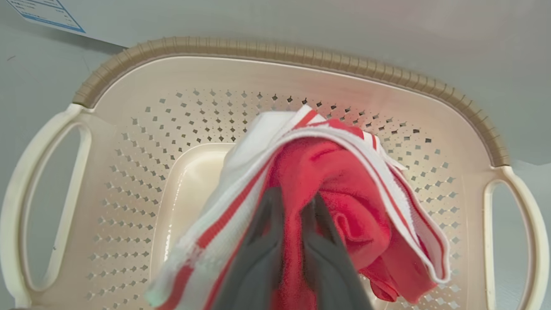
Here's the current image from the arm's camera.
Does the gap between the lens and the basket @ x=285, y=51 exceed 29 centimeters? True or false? False
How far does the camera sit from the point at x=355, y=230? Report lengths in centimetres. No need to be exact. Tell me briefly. About 10 centimeters.
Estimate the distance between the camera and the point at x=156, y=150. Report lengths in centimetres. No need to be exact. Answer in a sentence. It's 27 centimeters away.
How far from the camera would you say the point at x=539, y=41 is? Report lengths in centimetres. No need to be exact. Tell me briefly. Around 18 centimeters.
